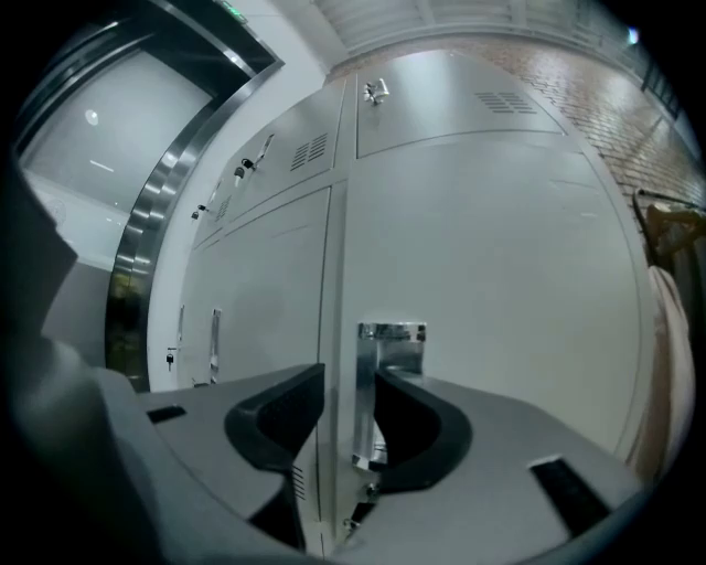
How far is the handle @ 392,337 from me, looking through this camera, in centimetres? Measured from the camera, the handle @ 392,337 is 10.9 cm away.
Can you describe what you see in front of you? I see a light grey metal cabinet with closed doors, shiny handles, vent slots and keys in some of its locks, with a brick-patterned surface beyond it and my gripper's fingers in front.
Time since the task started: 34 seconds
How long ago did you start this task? I started the task 34 seconds ago.
Roughly how far is the surface at 498,321 from the handle @ 392,337 in the actual scene, in centimetres? The estimated distance from the handle @ 392,337 to the surface at 498,321 is 7.1 cm.
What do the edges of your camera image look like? The corners are black, because the wide fisheye view is round.
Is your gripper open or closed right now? My gripper is open, with a gap between its two black-padded fingers.
From where this photo was taken, how far away is the surface at 258,162, in centimetres? The camera sees the surface at 258,162 at a depth of 31.0 cm.
How far into the scene is the surface at 472,362, counting from the camera, in centimetres? The surface at 472,362 appears at a camera distance of 8.5 cm.
